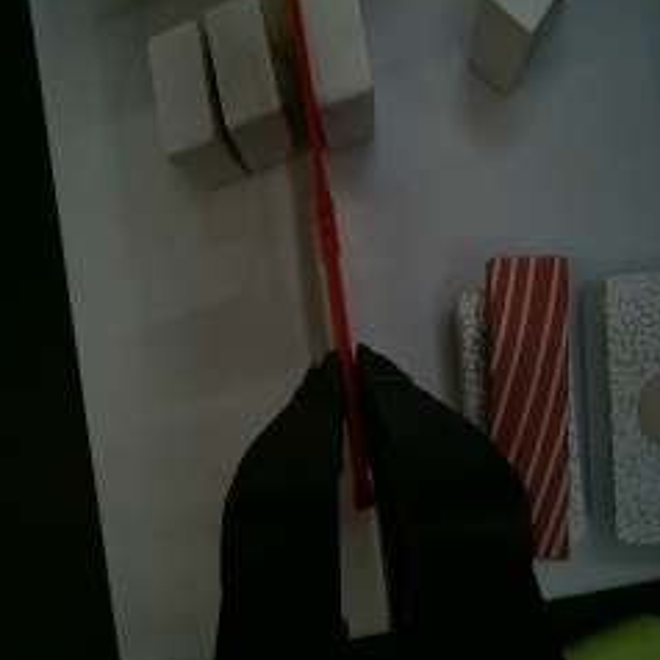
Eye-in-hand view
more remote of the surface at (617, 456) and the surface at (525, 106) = surface at (525, 106)
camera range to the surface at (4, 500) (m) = 0.203
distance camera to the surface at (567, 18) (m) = 0.171
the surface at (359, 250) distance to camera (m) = 0.181
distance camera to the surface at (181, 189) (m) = 0.193
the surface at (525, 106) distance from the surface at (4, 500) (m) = 0.265
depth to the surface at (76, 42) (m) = 0.207
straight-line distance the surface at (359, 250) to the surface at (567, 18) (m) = 0.108
